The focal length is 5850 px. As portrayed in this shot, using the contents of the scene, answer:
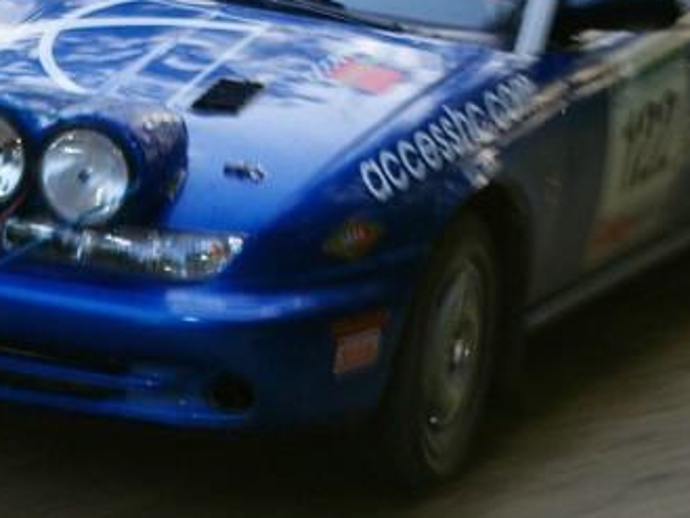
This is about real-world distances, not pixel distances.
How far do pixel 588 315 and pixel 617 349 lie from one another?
57cm

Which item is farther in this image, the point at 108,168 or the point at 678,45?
the point at 678,45

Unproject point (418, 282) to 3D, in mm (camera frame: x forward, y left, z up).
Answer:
(13299, -167, -52)

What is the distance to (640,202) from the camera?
50.9 ft

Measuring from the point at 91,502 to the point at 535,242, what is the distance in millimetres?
1428

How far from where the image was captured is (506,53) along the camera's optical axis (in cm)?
1424

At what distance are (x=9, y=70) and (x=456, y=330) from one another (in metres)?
1.31

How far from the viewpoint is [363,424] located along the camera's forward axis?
1337 centimetres

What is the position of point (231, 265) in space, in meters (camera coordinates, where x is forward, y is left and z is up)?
(12.68, 0.25, -0.01)

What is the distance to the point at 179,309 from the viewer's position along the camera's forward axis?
1262 centimetres

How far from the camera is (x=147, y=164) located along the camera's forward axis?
12.6 metres

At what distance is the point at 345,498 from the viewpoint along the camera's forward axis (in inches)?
553

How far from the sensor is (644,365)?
16.1m

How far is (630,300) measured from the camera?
17.3m

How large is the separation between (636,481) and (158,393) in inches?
67.2

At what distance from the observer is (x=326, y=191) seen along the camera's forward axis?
42.1ft

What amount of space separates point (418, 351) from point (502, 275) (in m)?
0.89

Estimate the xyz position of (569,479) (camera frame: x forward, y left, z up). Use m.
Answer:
(14.24, -0.55, -0.54)

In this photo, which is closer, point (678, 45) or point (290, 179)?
point (290, 179)

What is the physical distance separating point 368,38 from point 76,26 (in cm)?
72

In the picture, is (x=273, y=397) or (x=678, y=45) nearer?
(x=273, y=397)
